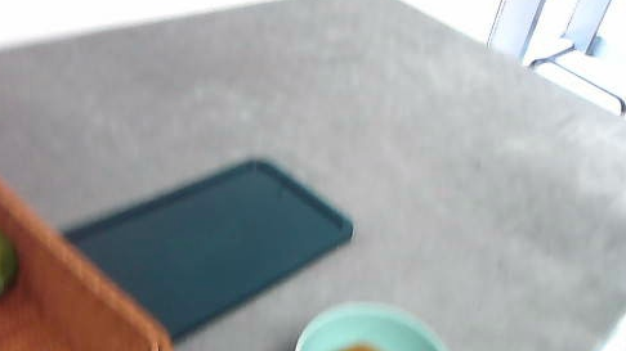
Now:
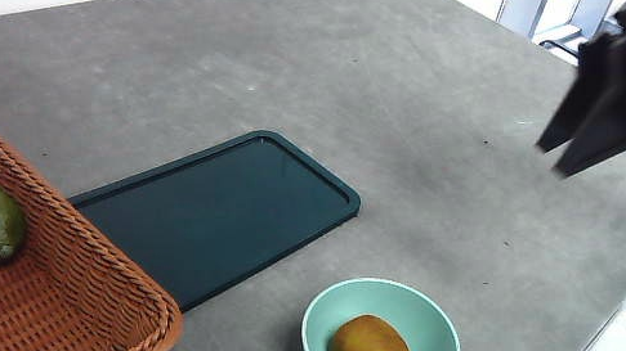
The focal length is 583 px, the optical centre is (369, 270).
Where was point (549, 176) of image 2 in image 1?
[542, 198]
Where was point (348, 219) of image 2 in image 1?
[341, 244]
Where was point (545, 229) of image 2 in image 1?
[538, 251]
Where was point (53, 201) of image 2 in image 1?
[43, 238]
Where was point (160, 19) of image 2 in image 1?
[154, 49]
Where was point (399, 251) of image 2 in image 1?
[393, 276]
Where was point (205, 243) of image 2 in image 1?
[197, 272]
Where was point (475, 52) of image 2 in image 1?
[467, 74]
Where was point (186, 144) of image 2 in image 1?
[179, 173]
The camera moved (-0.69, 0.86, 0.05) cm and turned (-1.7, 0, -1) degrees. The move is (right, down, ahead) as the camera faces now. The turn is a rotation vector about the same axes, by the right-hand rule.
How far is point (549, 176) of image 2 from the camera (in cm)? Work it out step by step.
In image 1: (542, 198)
Lens distortion: small
Corrected for the turn = (542, 198) rotated by (1.7, 0, 1) degrees = (544, 183)
Disparity in y = 183 − 176 = 7 px, too small to triangulate
Estimated depth ≈ 74.8 cm
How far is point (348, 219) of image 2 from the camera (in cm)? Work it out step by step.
In image 1: (341, 244)
Lens distortion: small
Corrected for the turn = (341, 244) rotated by (1.7, 0, 1) degrees = (342, 226)
Disparity in y = 226 − 219 = 7 px, too small to triangulate
Estimated depth ≈ 60.5 cm
